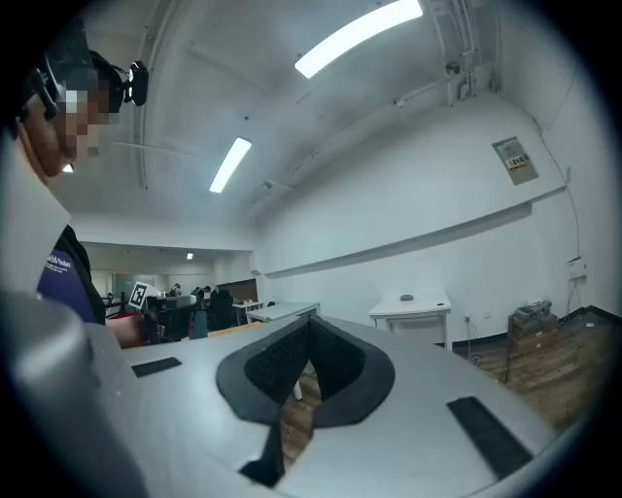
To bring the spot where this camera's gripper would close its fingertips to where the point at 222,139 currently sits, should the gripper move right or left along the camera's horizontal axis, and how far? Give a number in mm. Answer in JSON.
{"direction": "left", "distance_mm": 1404}

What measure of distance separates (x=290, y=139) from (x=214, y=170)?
1.592m

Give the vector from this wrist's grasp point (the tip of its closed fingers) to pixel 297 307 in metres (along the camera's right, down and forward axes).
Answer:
(-0.226, 1.051, 2.436)

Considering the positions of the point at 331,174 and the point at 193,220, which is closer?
the point at 331,174

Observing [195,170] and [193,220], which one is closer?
[195,170]

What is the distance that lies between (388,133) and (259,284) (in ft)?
14.439

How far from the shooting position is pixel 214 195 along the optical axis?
3.093 metres

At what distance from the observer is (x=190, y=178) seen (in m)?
2.361

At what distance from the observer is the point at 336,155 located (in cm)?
230.1

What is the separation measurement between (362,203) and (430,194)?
0.935 m

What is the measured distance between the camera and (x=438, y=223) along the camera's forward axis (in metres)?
1.378

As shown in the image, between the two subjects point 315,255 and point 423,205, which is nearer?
point 423,205

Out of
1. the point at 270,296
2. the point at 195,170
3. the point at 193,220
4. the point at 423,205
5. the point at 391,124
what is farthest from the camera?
the point at 270,296

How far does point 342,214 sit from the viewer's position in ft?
7.515

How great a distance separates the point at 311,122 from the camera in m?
1.811

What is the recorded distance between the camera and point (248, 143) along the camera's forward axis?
1500 millimetres

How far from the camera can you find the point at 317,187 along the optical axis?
105.24 inches

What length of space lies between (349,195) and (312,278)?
169.3 centimetres

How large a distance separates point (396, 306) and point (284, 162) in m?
2.959

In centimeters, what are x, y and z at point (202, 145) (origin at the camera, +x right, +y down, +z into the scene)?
(-177.5, -167.1, 179.5)

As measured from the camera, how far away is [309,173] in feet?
8.901

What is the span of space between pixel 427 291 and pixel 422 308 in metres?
0.602

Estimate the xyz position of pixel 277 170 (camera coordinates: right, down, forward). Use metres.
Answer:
(-0.682, -1.567, 2.773)

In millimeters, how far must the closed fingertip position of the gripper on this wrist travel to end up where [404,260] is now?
2120

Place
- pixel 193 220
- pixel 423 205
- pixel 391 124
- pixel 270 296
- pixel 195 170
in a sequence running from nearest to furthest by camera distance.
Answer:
1. pixel 423 205
2. pixel 391 124
3. pixel 195 170
4. pixel 193 220
5. pixel 270 296

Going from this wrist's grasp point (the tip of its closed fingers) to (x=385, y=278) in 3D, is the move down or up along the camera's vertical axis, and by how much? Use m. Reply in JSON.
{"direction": "down", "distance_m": 0.402}

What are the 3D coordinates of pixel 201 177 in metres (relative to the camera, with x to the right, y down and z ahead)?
(-2.242, -1.432, 2.443)
